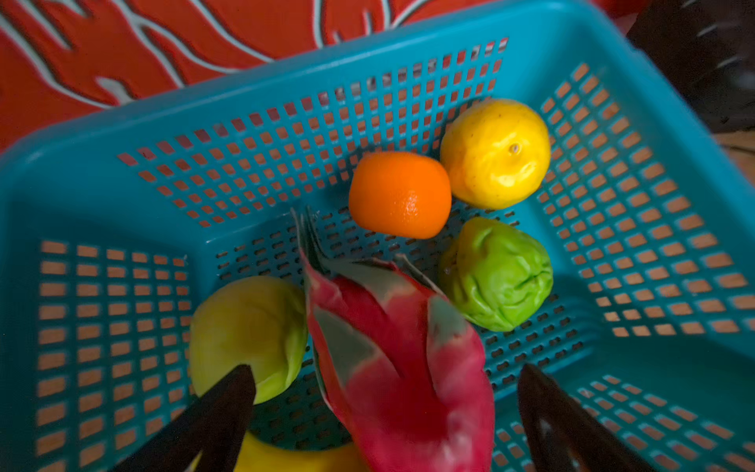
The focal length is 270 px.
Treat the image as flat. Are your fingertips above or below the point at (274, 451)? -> Above.
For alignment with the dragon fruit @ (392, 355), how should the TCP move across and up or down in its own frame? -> Right by 5 millimetres, down by 20 millimetres.
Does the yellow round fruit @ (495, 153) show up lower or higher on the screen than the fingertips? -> Higher.
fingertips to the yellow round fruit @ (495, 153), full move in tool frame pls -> Right by 75 millimetres, up by 50 millimetres, forward by 113 millimetres.
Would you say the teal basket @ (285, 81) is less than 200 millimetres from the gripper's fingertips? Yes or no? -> Yes.
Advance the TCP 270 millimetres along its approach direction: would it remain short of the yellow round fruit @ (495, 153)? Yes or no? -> No.
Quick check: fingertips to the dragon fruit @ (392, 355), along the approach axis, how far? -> 26 millimetres.
